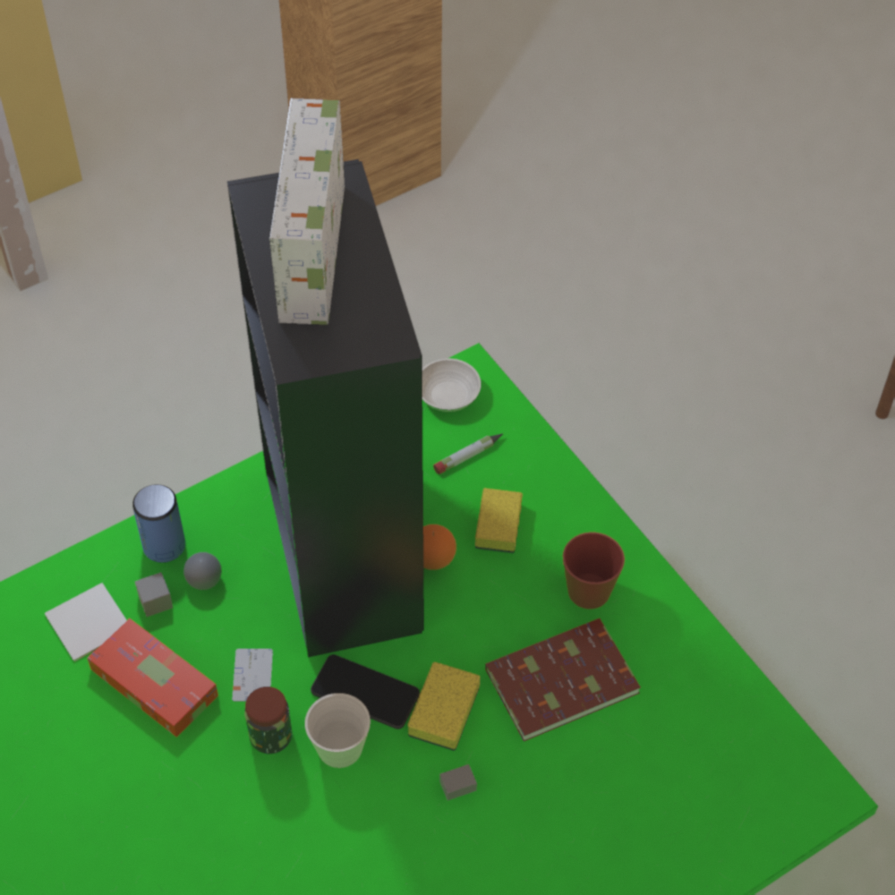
What depth would a depth sensor at the camera report for the jar at column 268, row 720? In meters, please. Leave out the unit.
2.36
What depth would a depth sensor at the camera report for the cup at column 337, row 728? In meters, please. Leave out the unit.
2.46
What depth would a depth sensor at the camera report for the card at column 251, row 671? In meters, please. Leave out the unit.
2.52
What depth would a depth sensor at the camera report for the block at column 457, row 782? In meters, please. Leave out the unit.
2.39
What depth would a depth sensor at the camera report for the spot at pixel column 664, row 174? In meters, please. Leave out the unit.
4.03
